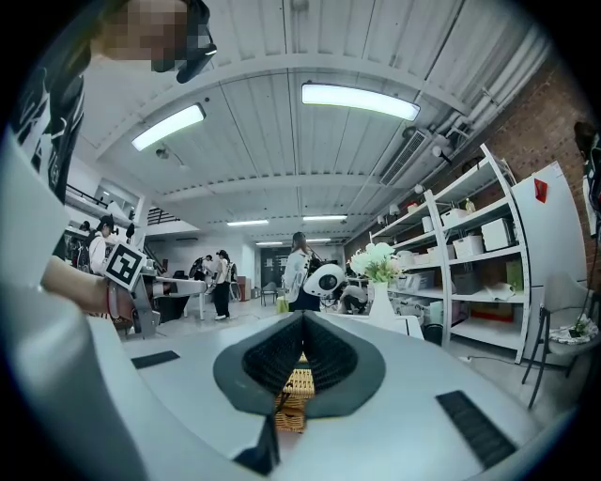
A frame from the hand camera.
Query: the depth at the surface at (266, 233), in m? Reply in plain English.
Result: Its depth is about 5.13 meters.
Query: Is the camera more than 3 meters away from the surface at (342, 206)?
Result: Yes
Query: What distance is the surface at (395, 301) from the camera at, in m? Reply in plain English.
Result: Maybe 2.21 meters.
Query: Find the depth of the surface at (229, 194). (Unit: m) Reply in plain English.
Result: I'd say 3.14 meters.
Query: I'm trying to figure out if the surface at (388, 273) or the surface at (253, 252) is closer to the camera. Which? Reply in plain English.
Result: The surface at (388, 273) is closer to the camera.
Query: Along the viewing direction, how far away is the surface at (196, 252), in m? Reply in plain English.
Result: 4.51 meters, roughly.
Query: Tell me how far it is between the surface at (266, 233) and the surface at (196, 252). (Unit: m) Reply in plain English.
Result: About 2.74 meters apart.
